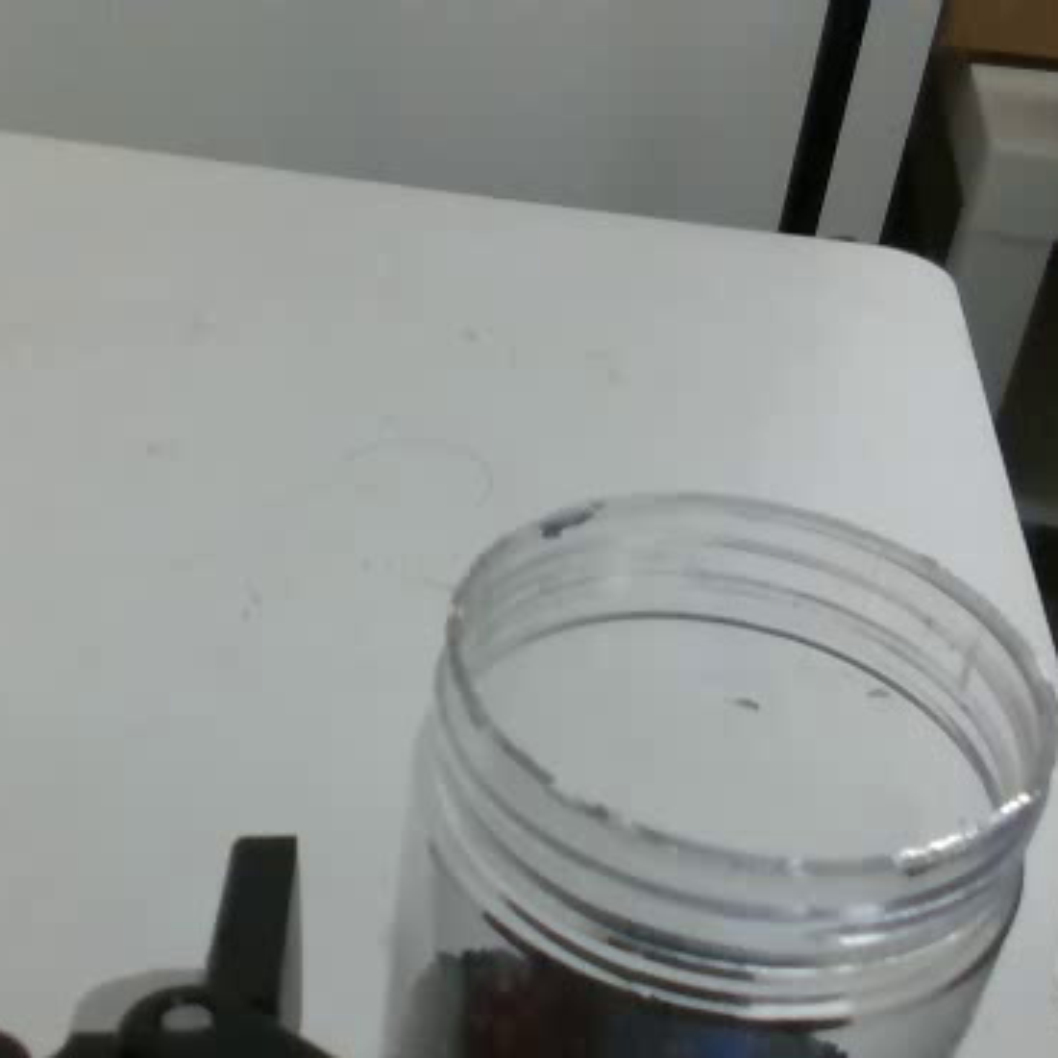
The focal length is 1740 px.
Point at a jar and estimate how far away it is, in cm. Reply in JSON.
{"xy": [736, 750], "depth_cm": 19.2}
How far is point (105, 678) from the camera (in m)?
0.446
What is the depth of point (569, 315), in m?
0.628
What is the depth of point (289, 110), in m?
1.102
